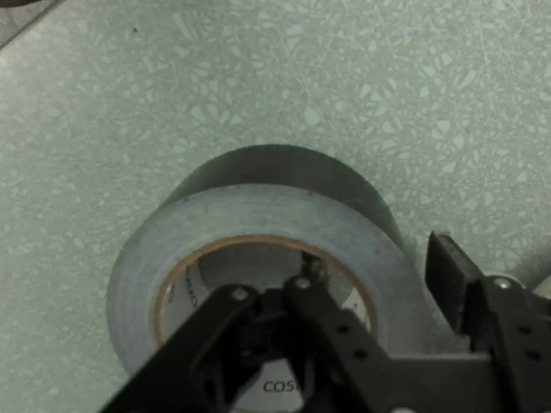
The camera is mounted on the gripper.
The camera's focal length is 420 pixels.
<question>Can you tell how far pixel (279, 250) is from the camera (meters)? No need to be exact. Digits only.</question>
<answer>0.20</answer>
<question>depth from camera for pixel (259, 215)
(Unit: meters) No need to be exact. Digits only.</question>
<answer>0.13</answer>
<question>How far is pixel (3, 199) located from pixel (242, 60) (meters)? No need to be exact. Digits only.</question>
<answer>0.13</answer>
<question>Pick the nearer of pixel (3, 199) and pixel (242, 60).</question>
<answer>pixel (242, 60)</answer>
